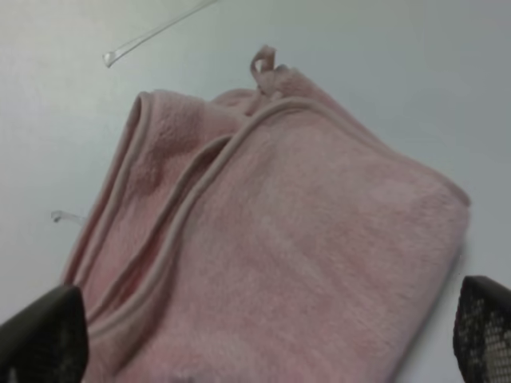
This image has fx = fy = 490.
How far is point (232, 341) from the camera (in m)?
0.249
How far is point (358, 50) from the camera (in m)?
0.331
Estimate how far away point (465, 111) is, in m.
0.331
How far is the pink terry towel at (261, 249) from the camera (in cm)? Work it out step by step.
True size ≈ 18.7 cm
Edge pixels: (105, 184), (424, 317)
Size in pixels = √((424 - 105)² + (317 - 184)²) = 346 px
Depth = focal length · true size / size in pixels = 490 · 18.7 / 346 = 26.5 cm
